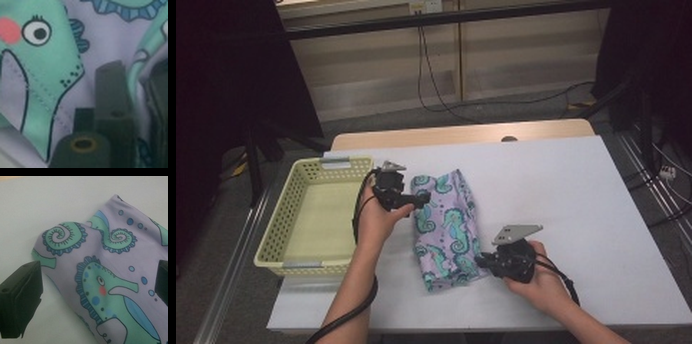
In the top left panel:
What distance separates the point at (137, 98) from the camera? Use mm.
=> 93 millimeters
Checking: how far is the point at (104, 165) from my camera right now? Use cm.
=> 6.6 centimeters
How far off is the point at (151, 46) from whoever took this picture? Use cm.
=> 9.7 centimeters
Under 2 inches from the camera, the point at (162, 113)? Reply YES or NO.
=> NO
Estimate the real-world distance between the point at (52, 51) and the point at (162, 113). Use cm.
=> 3.6 centimeters
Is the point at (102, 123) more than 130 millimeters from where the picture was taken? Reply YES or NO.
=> NO
